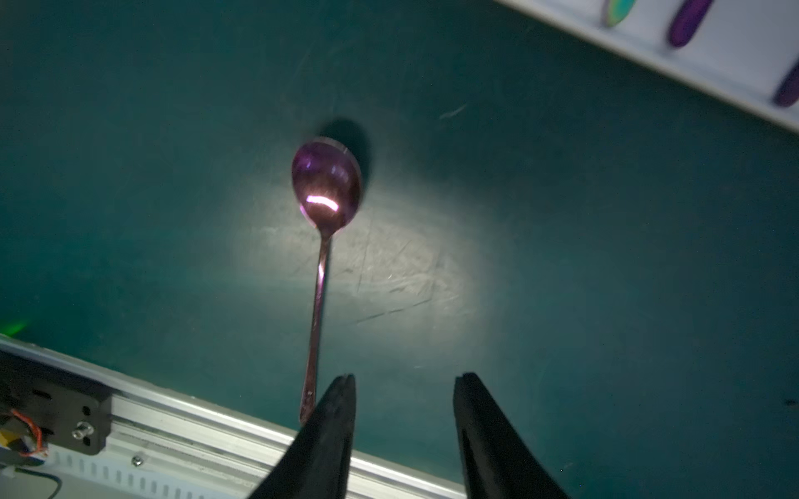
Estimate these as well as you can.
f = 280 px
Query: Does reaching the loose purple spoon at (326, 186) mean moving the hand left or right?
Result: left
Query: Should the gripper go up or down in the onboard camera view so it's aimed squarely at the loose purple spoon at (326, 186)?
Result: up
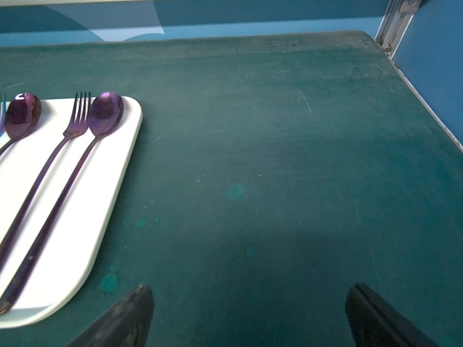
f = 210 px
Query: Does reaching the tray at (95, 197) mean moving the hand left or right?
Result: left
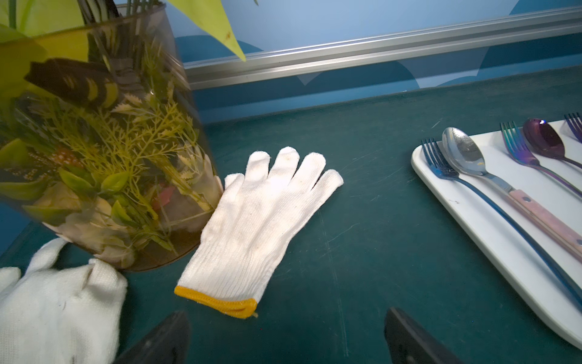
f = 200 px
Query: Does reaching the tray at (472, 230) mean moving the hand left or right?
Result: right
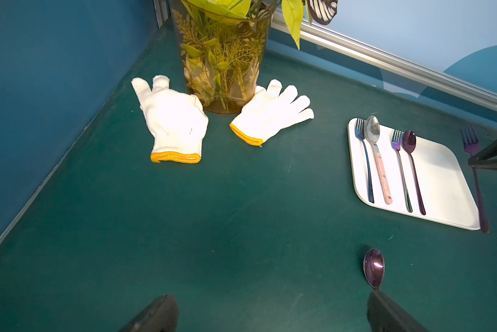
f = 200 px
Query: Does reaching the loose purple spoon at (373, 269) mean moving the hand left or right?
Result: right
